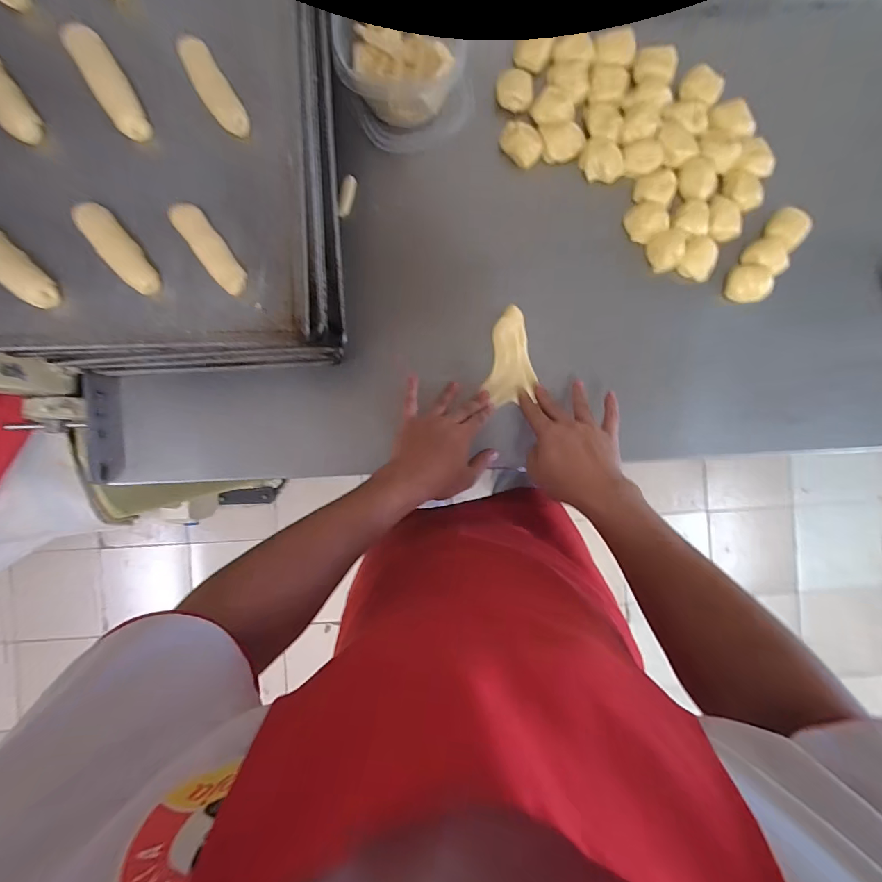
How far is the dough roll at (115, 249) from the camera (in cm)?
36.5
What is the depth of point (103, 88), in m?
0.357
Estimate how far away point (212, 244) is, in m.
0.358
